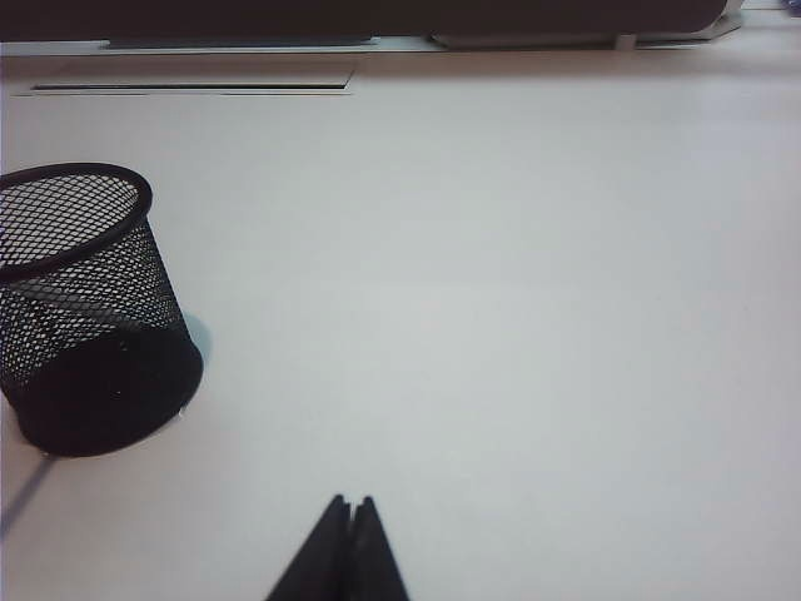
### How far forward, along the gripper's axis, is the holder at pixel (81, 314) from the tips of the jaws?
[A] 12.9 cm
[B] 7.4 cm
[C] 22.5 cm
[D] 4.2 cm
A

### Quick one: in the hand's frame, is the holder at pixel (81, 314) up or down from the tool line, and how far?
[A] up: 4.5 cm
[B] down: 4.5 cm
B

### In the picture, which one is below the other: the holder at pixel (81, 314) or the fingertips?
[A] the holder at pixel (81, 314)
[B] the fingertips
B

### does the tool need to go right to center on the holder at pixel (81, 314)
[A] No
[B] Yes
A

